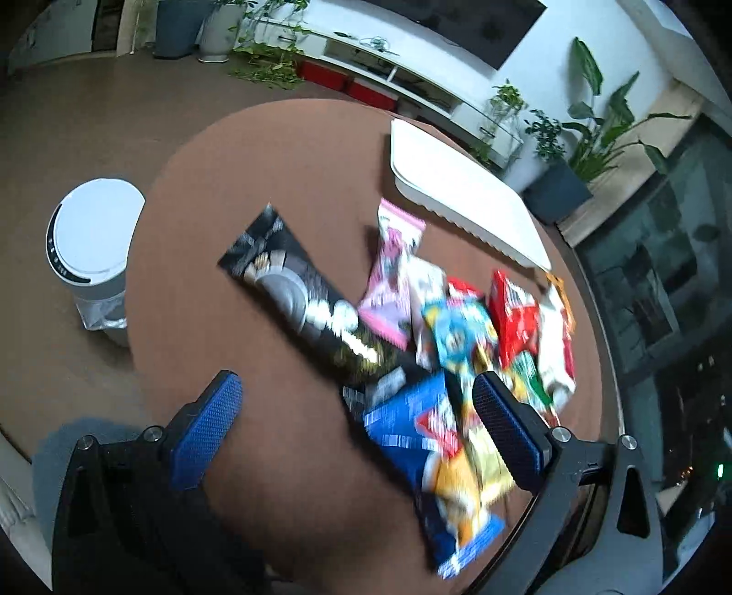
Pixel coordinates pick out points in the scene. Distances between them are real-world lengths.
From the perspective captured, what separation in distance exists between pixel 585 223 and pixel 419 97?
1834mm

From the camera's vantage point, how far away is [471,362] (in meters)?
0.170

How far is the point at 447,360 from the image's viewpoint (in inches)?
6.67

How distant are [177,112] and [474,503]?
5.276 ft

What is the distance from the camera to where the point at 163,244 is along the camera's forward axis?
0.572 ft

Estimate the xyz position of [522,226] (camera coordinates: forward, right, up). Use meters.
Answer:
(0.418, 0.280, 0.112)

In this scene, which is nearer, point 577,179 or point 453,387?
point 453,387

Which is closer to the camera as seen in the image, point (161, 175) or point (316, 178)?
point (161, 175)

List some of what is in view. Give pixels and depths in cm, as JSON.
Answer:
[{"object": "tabletop", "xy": [192, 192], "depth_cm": 20.8}]

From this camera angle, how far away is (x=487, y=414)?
0.297ft

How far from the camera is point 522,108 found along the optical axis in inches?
59.38

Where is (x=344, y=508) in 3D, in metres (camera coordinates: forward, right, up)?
(0.135, -0.008, -0.130)

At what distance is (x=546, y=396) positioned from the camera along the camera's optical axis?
0.727ft

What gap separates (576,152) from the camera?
1.546 metres

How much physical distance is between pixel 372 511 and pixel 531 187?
2.496 m

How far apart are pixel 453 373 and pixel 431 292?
78 mm

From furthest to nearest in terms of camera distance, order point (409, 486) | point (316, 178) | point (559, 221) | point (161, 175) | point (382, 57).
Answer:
point (559, 221)
point (382, 57)
point (316, 178)
point (161, 175)
point (409, 486)

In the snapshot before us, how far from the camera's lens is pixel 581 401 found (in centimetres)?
29.7
